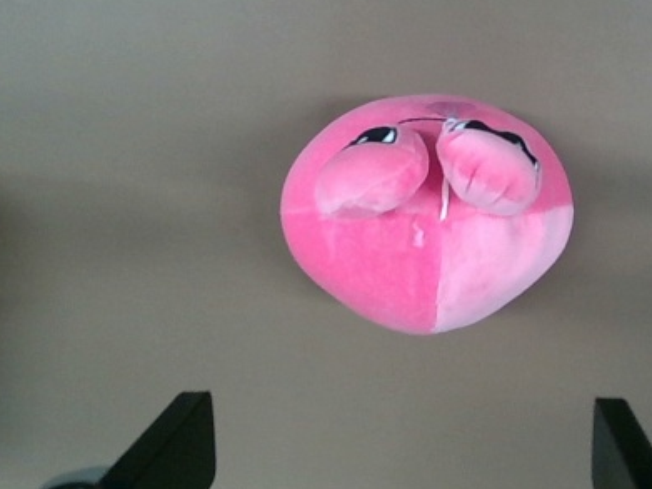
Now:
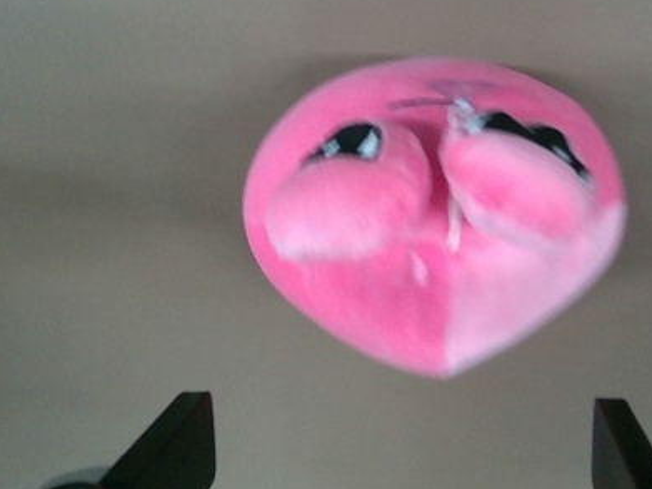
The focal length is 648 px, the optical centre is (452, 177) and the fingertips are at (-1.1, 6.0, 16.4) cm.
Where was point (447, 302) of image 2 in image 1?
[439, 263]
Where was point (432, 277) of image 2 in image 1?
[428, 242]
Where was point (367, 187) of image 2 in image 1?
[389, 160]
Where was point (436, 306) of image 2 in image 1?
[430, 266]
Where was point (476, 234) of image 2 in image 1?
[459, 208]
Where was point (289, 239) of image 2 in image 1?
[334, 195]
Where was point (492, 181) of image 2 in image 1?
[471, 157]
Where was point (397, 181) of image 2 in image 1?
[409, 157]
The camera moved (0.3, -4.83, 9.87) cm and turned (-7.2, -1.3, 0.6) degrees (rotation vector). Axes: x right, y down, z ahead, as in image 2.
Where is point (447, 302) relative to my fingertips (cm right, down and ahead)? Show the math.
Match in image 1: (439, 263)
Lens distortion: small
Corrected for the turn = (439, 263) rotated by (7.2, 1.3, -0.6) degrees = (454, 181)
Disparity in y = 181 - 302 = -121 px
Pixels from centre = 181 - 177 = 4 px
Depth = (focal length * move down - pixels from centre * move ahead) / disparity = (648 * (-4.83) - 4 * 9.87) / (-121) = (-3129.84 - 39.48) / (-121) = -3169.32 / (-121) = 26.2 cm
Right of the camera = (x - centre x) * depth / focal length = (447 - 452) * 26.2 / 648 = -0.2 cm
Down from the camera = (y - centre y) * depth / focal length = (302 - 177) * 26.2 / 648 = 5.1 cm
From the fingertips = (right, down, depth) - fingertips = (-0.2, 5.1, 26.2) - (-1.1, 6.0, 16.4) = (0.9, -0.9, 9.8) cm
Between the fingers? no
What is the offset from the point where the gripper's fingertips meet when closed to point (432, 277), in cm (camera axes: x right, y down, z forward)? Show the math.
Match in image 1: (428, 242)
Lens distortion: small
Corrected for the turn = (428, 242) rotated by (7.2, 1.3, -0.6) degrees = (443, 161)
Disparity in y = 161 - 277 = -116 px
Pixels from centre = 161 - 177 = -16 px
Depth = (focal length * move down - pixels from centre * move ahead) / disparity = (648 * (-4.83) - (-16) * 9.87) / (-116) = (-3129.84 - (-157.92)) / (-116) = -2971.92 / (-116) = 25.6 cm
Right of the camera = (x - centre x) * depth / focal length = (432 - 452) * 25.6 / 648 = -0.8 cm
Down from the camera = (y - centre y) * depth / focal length = (277 - 177) * 25.6 / 648 = 4.0 cm
From the fingertips = (right, down, depth) - fingertips = (-0.8, 4.0, 25.6) - (-1.1, 6.0, 16.4) = (0.3, -2.0, 9.2) cm
Between the fingers? no
